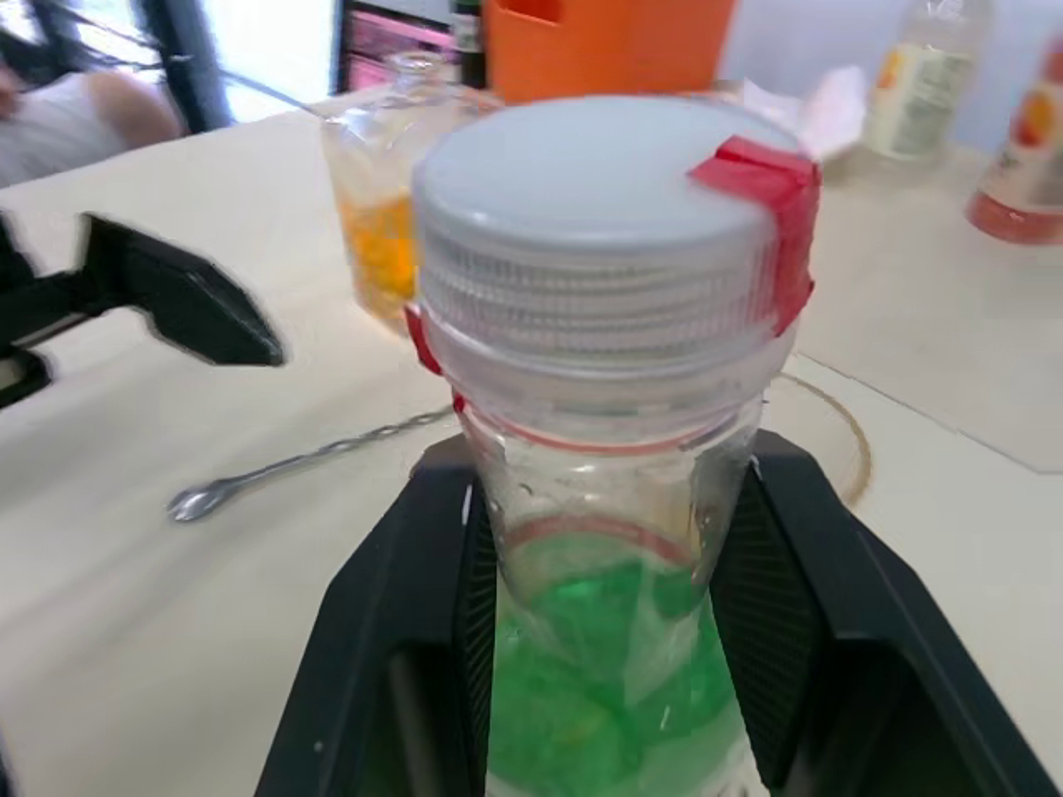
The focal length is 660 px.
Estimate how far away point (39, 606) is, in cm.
24.9
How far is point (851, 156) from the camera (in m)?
0.553
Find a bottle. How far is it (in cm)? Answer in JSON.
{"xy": [924, 78], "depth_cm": 48.8}
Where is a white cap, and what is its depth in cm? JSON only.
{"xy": [648, 291], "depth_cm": 5.3}
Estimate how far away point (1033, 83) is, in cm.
43.5
